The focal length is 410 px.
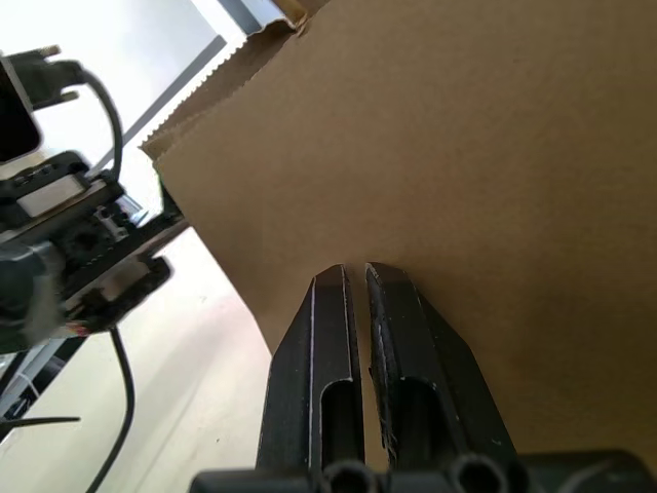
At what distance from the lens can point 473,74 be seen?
82 mm

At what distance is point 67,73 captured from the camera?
0.504ft

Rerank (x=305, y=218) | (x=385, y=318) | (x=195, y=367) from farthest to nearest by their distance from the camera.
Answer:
(x=195, y=367)
(x=305, y=218)
(x=385, y=318)

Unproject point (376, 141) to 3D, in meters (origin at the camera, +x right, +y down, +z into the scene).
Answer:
(0.012, -0.024, 0.093)

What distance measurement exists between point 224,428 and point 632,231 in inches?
9.76

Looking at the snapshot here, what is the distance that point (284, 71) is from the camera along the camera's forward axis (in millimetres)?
102

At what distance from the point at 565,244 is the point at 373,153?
0.044m

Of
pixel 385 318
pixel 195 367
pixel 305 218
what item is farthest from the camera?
pixel 195 367

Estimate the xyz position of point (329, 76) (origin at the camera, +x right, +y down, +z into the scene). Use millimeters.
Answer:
(1, -41, 96)

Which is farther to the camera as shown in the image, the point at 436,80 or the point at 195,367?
the point at 195,367

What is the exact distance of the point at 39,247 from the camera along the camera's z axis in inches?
5.07

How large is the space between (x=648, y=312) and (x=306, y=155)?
78 mm

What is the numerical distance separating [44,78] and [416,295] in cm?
15.9

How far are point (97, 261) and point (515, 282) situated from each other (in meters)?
0.133

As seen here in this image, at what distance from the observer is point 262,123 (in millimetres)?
107

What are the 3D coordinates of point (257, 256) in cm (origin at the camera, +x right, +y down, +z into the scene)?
(-1.9, 0.3, 11.8)

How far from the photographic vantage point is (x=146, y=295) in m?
0.148

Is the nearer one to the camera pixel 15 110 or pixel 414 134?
pixel 414 134

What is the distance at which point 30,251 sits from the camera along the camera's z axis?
0.414 ft

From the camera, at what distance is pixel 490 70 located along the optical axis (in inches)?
3.15

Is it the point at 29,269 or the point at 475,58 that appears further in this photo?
the point at 29,269

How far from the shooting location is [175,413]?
298 mm

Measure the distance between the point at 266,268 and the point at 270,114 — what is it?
4.3cm
